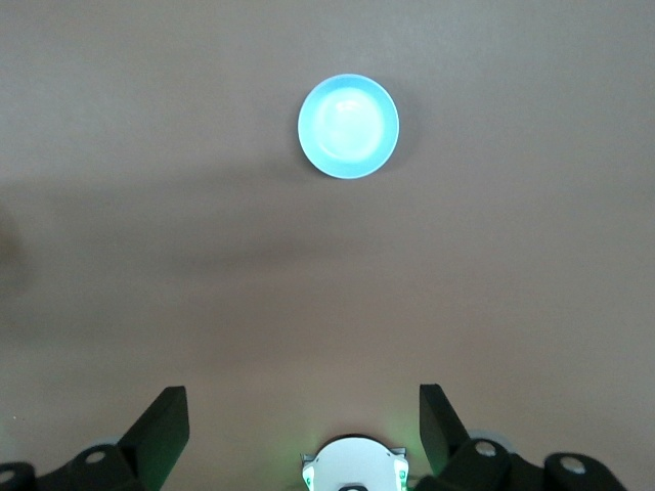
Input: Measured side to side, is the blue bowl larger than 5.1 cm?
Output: yes
